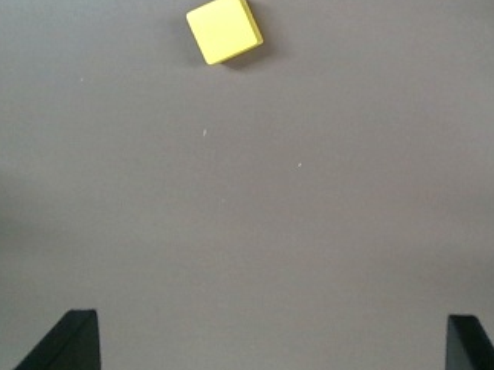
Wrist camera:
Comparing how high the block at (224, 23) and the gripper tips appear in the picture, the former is higher.
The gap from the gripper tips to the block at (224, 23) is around 38 centimetres.
